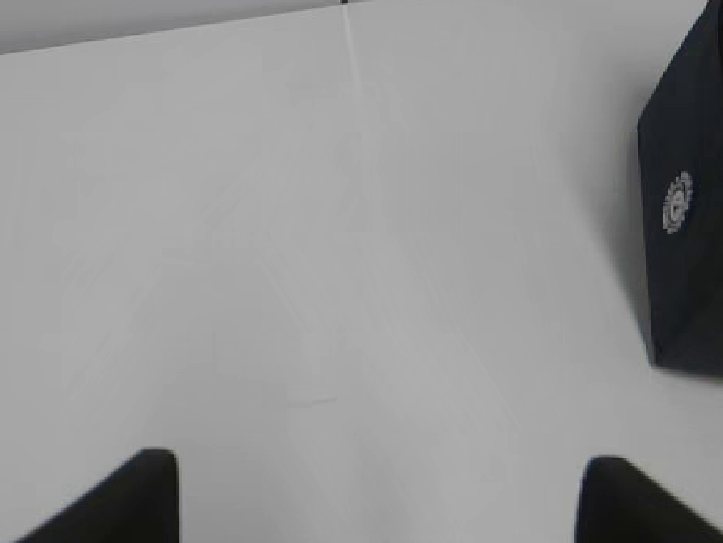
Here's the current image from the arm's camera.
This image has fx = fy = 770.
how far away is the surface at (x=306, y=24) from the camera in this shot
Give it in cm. Roughly 64.9 centimeters
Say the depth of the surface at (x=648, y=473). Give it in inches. Roughly 14.0 inches
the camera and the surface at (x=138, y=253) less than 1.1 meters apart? Yes
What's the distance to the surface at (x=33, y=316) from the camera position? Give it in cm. Roughly 45.0 centimeters
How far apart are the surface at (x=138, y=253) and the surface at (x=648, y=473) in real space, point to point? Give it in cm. Roughly 31.5 centimeters
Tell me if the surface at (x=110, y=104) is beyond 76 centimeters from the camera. No
